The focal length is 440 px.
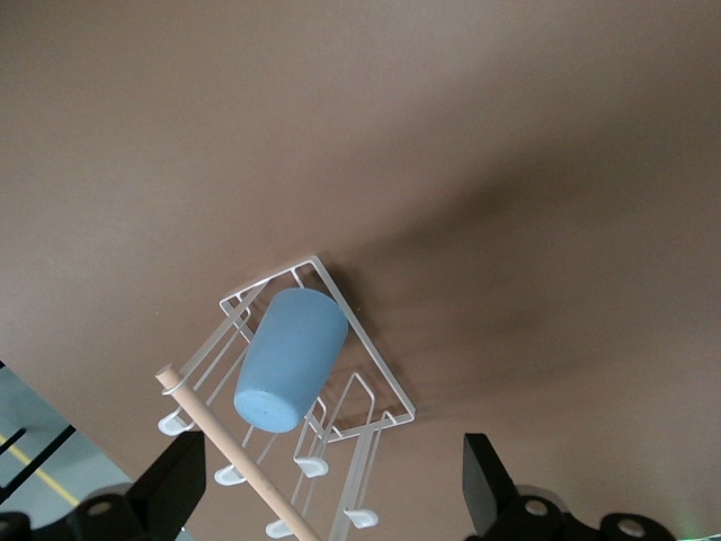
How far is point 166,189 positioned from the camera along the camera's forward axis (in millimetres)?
441

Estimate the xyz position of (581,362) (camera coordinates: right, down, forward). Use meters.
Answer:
(0.219, 0.087, 0.436)

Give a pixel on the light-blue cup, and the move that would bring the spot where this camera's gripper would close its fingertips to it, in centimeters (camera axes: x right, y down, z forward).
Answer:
(292,360), offset (-4.6, 0.4, 17.8)

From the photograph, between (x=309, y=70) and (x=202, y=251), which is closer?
(x=309, y=70)

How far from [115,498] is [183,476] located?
2.6 centimetres

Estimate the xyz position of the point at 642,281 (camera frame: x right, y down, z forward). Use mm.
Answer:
(247, 5, 384)

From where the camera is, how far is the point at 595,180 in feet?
1.159

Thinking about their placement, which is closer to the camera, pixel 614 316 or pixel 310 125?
pixel 310 125

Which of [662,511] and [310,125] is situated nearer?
[310,125]

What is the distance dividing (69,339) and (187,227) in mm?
283

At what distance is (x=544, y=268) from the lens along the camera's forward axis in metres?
0.398

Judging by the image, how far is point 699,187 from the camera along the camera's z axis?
1.114 ft

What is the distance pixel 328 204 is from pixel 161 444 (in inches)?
19.22

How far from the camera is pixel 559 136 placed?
0.343m

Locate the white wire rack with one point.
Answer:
[385, 372]

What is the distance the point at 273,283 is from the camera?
46.8 cm

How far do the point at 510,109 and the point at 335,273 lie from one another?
0.723ft

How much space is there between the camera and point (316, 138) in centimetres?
38.4

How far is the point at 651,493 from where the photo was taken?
0.499 m
